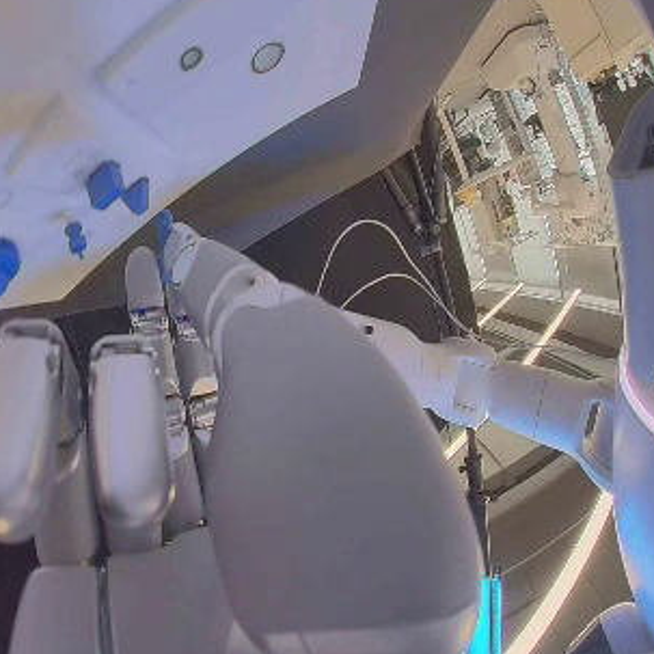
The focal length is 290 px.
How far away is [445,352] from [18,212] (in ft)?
1.613

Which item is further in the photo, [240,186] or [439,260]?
[439,260]

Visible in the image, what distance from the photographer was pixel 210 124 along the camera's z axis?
0.180 metres

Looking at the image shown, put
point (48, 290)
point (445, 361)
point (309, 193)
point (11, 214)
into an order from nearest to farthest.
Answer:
point (11, 214) < point (48, 290) < point (445, 361) < point (309, 193)

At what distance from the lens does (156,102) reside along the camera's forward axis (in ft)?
0.417

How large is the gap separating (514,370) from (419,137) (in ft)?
1.344

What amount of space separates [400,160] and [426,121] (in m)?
0.127

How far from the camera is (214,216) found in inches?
14.50

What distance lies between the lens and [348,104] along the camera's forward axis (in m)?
0.280

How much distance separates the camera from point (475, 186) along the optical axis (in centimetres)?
289.7

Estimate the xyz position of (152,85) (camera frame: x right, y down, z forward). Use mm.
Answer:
(-84, -104, 115)

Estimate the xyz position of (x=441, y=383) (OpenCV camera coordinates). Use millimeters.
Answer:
(166, 62, 411)

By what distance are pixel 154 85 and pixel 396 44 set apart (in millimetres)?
201

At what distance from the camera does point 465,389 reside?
425 millimetres

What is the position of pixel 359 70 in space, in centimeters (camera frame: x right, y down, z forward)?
(3.7, -17.8, 22.5)

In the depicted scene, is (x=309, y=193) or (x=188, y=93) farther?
(x=309, y=193)

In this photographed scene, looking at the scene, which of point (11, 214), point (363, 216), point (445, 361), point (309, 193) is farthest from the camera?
point (363, 216)

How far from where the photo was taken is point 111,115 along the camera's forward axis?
11.2cm

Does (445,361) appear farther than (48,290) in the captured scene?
Yes

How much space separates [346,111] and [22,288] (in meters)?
0.364

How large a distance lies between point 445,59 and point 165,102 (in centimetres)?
30.1

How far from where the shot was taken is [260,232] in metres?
0.590

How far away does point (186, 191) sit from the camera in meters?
0.254
